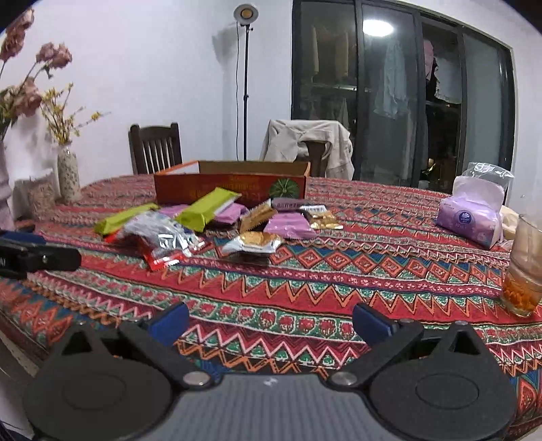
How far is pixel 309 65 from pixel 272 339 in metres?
2.280

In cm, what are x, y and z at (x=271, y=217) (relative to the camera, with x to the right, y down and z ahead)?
(-0.1, -3.9, 36.3)

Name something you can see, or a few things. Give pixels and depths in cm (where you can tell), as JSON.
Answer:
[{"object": "glass", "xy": [523, 275]}, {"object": "purple tissue pack", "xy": [469, 221], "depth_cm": 35.4}]

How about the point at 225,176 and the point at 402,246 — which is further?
the point at 225,176

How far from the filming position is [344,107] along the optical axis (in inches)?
74.53

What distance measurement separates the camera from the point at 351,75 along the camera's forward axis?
1.740 m

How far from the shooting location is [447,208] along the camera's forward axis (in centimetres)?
39.4

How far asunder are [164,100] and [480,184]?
1410 mm

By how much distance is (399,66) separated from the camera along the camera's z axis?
5.443 feet

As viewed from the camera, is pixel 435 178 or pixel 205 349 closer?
pixel 205 349

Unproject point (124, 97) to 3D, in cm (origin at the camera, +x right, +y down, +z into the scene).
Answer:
(-64.8, -64.7, 81.9)

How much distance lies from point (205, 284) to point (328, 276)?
0.130 meters

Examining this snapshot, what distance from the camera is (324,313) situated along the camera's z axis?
212 millimetres

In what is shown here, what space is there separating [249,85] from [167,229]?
1899mm

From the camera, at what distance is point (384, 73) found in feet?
5.747

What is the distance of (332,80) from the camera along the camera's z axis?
5.902 feet

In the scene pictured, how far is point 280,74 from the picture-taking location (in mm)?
1691

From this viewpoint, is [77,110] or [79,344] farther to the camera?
[77,110]
